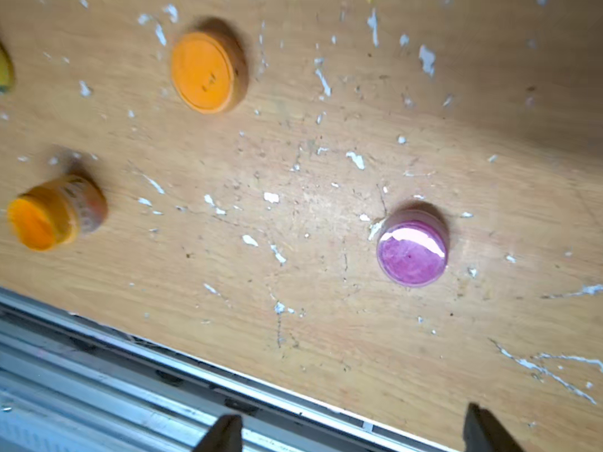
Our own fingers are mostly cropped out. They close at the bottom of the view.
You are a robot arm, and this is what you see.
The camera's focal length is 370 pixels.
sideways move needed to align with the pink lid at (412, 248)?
0.03m right.

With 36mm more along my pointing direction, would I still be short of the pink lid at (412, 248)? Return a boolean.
True

